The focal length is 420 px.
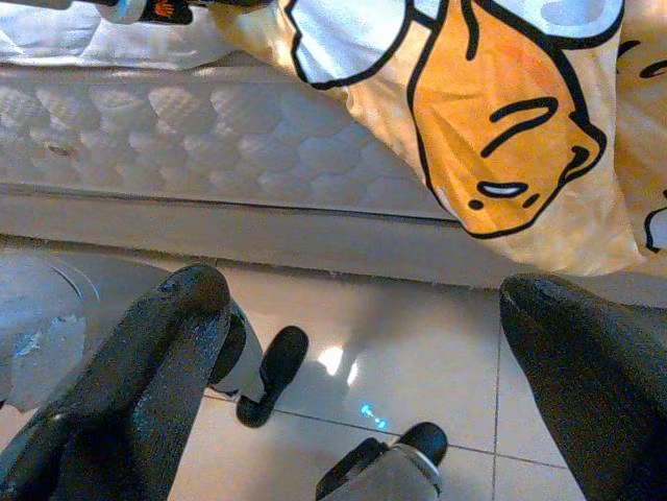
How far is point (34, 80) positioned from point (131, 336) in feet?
1.538

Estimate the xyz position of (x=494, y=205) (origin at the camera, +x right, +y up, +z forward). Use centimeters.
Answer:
(11.1, 3.0, 29.4)

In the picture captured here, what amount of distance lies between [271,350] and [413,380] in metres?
0.240

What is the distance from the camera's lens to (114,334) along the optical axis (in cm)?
7.0

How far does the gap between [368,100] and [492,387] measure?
528mm

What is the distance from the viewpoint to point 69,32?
0.370 m

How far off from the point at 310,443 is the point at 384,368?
16.8 centimetres

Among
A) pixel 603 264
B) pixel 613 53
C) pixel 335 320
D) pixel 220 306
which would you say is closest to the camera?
pixel 220 306

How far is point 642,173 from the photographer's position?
1.018ft

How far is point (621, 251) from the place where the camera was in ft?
1.191

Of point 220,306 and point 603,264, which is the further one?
point 603,264

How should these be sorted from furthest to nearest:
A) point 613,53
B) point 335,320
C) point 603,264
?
1. point 335,320
2. point 603,264
3. point 613,53

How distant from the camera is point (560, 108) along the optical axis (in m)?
0.240

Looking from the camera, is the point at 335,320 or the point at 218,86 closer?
the point at 218,86

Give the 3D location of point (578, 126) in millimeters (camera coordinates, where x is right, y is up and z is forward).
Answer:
(144, 72, 248)

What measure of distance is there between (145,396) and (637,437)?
0.072 meters

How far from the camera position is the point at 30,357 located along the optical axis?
9.34 inches

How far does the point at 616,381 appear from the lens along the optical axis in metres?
0.064

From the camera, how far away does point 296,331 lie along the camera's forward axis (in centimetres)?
74.4

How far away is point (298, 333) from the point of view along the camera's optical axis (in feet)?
2.432

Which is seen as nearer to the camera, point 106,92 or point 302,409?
point 106,92

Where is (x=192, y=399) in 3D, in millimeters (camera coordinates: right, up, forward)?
(-27, -28, 80)

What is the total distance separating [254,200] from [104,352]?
1.637ft
